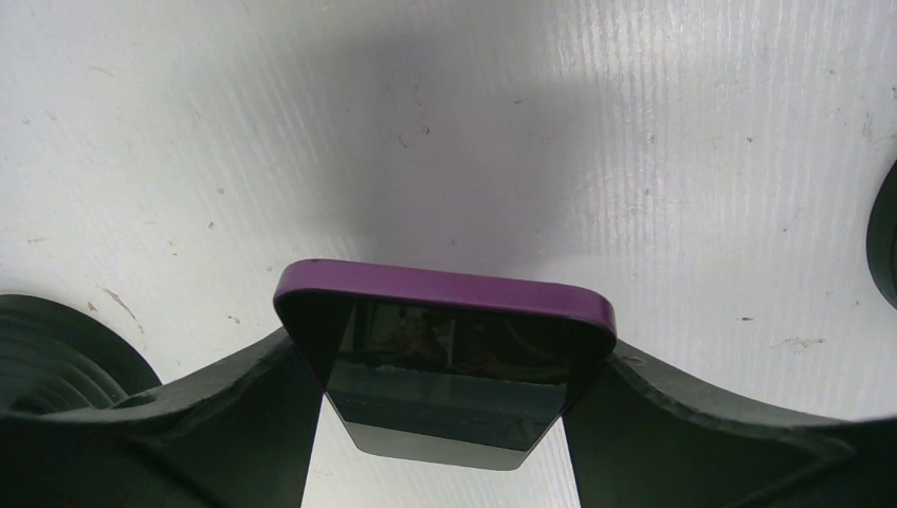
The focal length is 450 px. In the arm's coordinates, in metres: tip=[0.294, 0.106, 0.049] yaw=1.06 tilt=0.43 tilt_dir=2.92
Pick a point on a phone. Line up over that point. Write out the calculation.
Phone: pixel (444, 349)
Where the gripper would land: (436, 304)
Offset right in the picture ≈ 0.009 m
Offset up in the picture ≈ 0.017 m (measured parallel to the ground, though from here the point appears below the landing spot)
Picture right, in the arm's axes = (cos(yaw), sin(yaw)) = (cos(1.06), sin(1.06)) = (0.489, 0.872)
Picture up, in the arm's axes = (-sin(yaw), cos(yaw)) = (-0.872, 0.489)
Move = offset right × picture right + offset up × picture up = 0.009 × (0.489, 0.872) + 0.017 × (-0.872, 0.489) = (-0.010, 0.016) m
New position = tip + move = (0.294, 0.106) + (-0.010, 0.016) = (0.284, 0.122) m
Distance to move = √((-0.010)² + 0.016²) = 0.019 m
Lined up already (within 0.02 m)? 0.019 < 0.02, so yes
